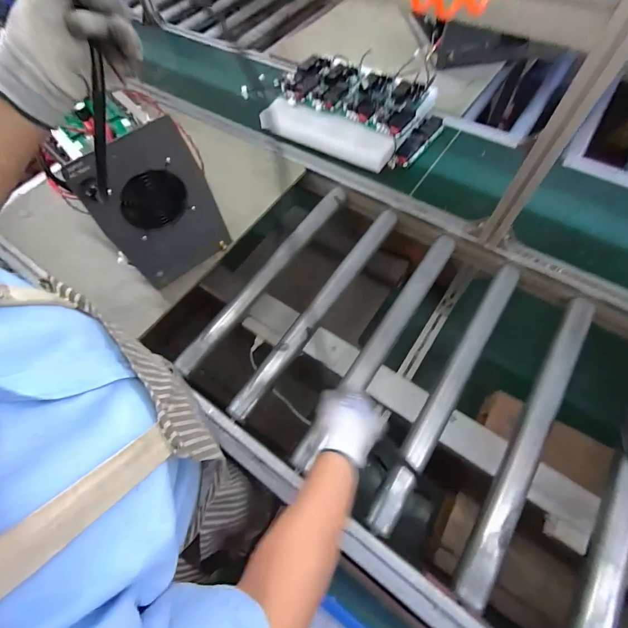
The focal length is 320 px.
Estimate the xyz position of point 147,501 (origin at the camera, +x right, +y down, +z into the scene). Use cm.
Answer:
(-11.5, 12.9, 22.4)

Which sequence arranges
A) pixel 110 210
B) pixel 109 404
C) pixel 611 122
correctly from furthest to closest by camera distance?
1. pixel 611 122
2. pixel 110 210
3. pixel 109 404

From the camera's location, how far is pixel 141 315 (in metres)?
0.69

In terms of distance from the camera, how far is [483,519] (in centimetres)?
51.2

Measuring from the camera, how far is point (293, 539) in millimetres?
318

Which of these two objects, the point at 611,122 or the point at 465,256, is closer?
the point at 465,256

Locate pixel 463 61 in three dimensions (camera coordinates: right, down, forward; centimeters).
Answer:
(51.2, -86.9, 111.0)

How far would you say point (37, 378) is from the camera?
0.685 feet

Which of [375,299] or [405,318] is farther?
[375,299]

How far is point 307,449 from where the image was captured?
0.55 m

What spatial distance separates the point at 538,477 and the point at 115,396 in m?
0.88

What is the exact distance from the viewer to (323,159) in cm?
87.1

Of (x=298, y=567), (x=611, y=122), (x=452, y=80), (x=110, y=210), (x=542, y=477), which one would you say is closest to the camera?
(x=298, y=567)

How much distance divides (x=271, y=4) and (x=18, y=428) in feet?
6.49

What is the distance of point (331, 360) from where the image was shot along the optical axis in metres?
0.89

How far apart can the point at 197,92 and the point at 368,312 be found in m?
1.05

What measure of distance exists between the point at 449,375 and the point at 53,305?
605 millimetres

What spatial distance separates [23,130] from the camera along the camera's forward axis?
0.30 meters

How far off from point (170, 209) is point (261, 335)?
1.401 ft

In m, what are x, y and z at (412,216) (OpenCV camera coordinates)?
(0.240, -0.239, 0.788)

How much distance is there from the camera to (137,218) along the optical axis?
1.901ft

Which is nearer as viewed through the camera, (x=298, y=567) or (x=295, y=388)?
(x=298, y=567)

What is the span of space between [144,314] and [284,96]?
69.5cm
